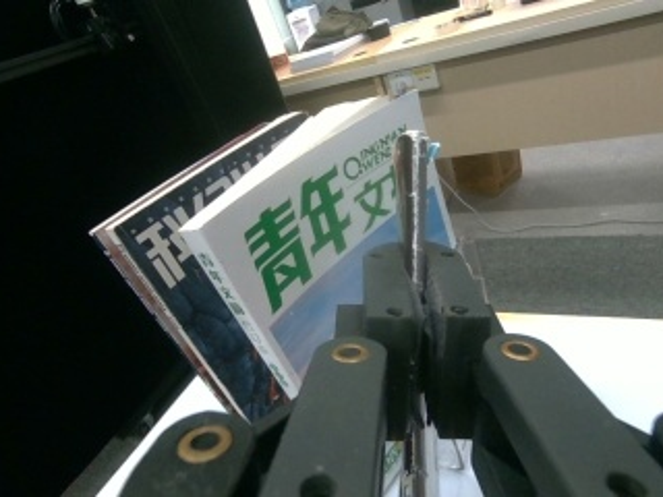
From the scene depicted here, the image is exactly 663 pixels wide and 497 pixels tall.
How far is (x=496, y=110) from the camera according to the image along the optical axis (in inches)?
57.09

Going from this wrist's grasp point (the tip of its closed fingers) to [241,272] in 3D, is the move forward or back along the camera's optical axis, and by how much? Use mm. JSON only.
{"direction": "forward", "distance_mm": 141}

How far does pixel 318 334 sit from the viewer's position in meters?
0.292

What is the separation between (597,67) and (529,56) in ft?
0.633

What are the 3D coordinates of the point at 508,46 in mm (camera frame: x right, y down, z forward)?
(531, -606, 1308)

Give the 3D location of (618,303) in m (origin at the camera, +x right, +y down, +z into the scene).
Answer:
(0.822, 0.158, 1.227)

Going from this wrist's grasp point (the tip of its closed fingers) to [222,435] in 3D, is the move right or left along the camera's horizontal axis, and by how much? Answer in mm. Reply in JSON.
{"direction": "left", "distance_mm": 31}

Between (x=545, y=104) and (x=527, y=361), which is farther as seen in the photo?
(x=545, y=104)

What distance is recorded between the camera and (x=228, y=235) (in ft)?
0.807

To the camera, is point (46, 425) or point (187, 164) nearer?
point (46, 425)

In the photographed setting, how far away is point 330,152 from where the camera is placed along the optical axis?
0.949 ft

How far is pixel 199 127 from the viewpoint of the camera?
146.9cm

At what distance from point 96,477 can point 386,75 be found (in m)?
1.491

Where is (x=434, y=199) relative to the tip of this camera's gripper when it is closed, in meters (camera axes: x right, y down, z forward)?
(0.065, -0.045, 0.243)

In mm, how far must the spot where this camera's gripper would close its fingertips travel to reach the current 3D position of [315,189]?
182

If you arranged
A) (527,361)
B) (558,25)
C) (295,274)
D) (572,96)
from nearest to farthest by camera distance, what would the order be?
(527,361) < (295,274) < (558,25) < (572,96)

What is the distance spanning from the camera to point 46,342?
114.6cm

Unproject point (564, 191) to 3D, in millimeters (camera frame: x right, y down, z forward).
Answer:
(951, -233, 1768)

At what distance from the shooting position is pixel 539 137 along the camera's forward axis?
4.725 feet

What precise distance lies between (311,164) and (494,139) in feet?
4.591

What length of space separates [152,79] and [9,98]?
0.378 m

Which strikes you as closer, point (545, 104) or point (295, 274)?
point (295, 274)

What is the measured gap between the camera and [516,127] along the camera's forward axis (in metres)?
1.450

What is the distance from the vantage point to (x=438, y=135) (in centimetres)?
160.8

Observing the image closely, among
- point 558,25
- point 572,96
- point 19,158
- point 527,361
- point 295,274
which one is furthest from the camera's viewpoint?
point 572,96

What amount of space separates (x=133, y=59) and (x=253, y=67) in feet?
1.086

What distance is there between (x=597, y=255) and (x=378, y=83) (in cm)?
94.2
